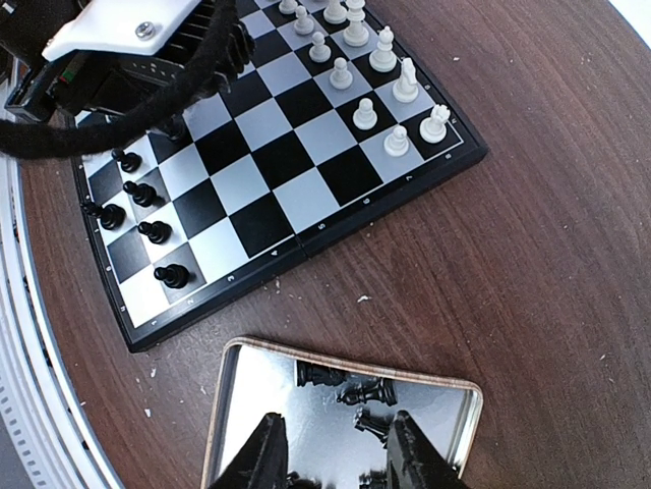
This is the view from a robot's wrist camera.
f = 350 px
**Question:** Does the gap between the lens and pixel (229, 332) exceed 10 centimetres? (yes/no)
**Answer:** Yes.

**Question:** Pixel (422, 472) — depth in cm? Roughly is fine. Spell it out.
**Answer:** Six centimetres.

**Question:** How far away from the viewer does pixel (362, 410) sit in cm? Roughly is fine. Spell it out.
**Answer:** Twenty centimetres.

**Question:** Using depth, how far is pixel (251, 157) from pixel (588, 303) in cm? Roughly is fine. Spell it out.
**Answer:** Twenty-seven centimetres.

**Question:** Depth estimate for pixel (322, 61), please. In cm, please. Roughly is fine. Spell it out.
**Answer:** Twenty-three centimetres.

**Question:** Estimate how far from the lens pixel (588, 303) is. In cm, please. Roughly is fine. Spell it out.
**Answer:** Twenty-one centimetres.

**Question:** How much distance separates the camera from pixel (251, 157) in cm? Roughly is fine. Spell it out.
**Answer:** Twenty-two centimetres.

